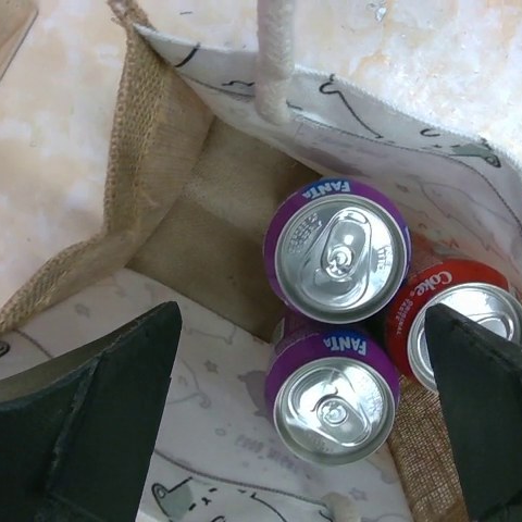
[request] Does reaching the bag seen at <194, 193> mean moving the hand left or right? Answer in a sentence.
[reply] In the photo, the bag seen at <194, 193> is found to the left of the gripper.
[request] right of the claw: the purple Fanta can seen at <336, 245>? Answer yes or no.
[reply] yes
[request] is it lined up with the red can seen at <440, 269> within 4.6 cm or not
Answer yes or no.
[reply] no
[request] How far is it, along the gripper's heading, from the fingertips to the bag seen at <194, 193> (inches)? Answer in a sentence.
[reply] Only counting the approach direction, the bag seen at <194, 193> is forward of the fingertip plane by 5.1 in.
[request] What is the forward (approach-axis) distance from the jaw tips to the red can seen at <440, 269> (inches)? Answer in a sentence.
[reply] In the pointing direction, the distance still to close between the jaws and the red can seen at <440, 269> is 1.5 in.
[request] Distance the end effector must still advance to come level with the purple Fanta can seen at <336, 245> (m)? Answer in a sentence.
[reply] Ignoring sideways offset, the purple Fanta can seen at <336, 245> is ahead of the fingertips along the tool axis by 0.035 m.
